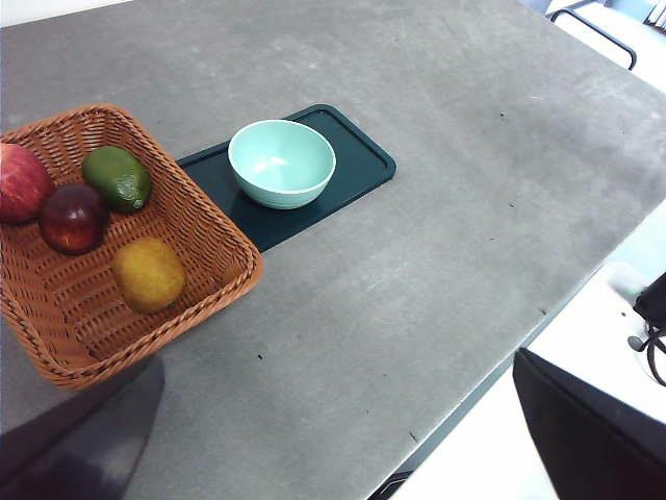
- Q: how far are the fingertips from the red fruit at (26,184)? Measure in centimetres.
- 44 centimetres
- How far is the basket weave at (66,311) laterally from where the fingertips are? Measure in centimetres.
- Left by 25 centimetres
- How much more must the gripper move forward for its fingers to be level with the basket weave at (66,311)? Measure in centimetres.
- 28 centimetres
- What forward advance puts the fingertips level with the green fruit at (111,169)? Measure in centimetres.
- 37 centimetres
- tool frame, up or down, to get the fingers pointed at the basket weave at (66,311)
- Down
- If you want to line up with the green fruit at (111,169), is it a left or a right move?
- Left
